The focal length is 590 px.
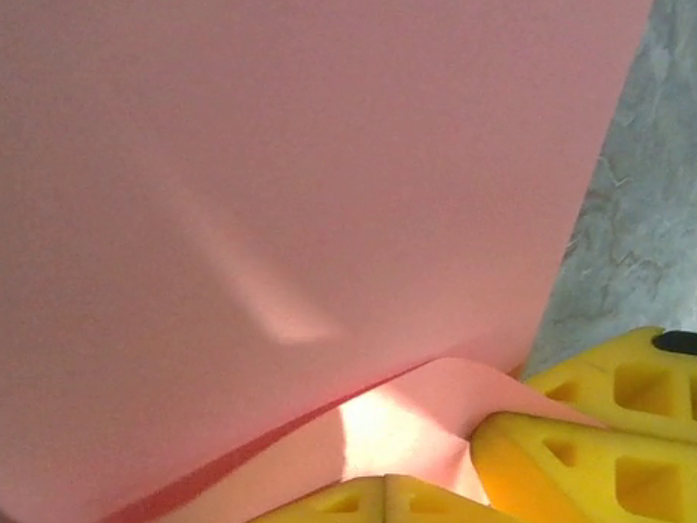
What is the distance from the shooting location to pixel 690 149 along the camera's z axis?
168mm

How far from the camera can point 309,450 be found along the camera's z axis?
3.07 inches

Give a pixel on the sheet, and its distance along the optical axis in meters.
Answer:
(261,170), 0.059 meters

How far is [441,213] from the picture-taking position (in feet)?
0.28

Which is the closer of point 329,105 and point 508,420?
point 329,105

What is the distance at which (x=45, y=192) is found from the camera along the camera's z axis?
0.04 m

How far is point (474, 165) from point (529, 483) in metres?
0.06

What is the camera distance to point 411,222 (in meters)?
0.08

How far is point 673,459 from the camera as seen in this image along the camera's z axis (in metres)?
0.09

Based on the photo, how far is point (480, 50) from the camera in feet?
0.26

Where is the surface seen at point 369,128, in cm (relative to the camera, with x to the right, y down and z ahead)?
(0.2, -1.5, 6.9)

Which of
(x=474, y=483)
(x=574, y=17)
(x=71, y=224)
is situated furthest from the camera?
(x=474, y=483)

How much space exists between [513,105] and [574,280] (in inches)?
2.33

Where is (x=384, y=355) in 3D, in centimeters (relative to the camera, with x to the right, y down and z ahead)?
(0.5, 1.4, 8.5)

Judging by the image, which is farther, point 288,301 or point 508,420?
point 508,420

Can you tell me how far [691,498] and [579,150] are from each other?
6.4 centimetres

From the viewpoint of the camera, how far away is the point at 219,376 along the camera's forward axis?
0.06m

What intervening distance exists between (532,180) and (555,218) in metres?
0.01
